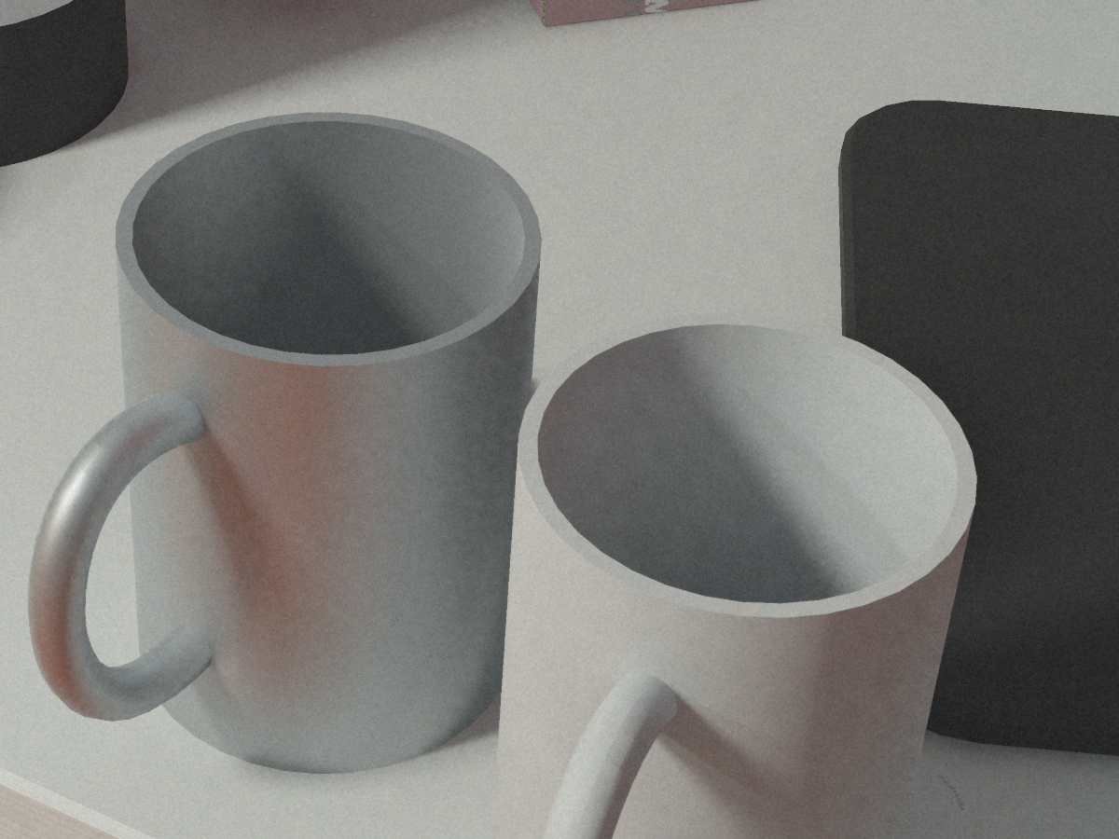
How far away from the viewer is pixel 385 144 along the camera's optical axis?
0.51 metres

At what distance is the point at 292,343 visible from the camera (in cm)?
53.7

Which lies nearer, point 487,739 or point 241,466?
point 241,466

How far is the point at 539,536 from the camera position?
1.351 ft

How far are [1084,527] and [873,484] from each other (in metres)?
0.13

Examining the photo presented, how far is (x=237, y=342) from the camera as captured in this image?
452mm

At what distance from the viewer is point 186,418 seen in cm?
46.1

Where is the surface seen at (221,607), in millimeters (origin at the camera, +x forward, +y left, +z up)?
(492, 62, -35)

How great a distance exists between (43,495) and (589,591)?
201 mm

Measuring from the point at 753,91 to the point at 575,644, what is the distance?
0.32 m

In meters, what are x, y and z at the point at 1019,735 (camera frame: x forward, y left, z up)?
(0.527, -0.091, -0.062)

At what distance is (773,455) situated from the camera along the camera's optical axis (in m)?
0.47

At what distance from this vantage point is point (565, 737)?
0.43m

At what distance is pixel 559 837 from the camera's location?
392mm

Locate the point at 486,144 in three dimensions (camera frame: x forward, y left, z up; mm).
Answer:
(680, 19, 70)

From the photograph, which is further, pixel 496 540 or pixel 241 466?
pixel 496 540

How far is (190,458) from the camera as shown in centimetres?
47.2

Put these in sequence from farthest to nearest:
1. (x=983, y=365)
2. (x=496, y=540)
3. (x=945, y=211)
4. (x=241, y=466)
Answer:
(x=945, y=211)
(x=983, y=365)
(x=496, y=540)
(x=241, y=466)

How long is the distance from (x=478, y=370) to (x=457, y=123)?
23.1 cm

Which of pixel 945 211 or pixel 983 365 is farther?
pixel 945 211

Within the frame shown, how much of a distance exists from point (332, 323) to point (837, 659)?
168mm

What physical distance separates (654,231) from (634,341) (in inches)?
8.45

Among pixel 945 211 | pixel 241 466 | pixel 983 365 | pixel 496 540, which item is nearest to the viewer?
pixel 241 466
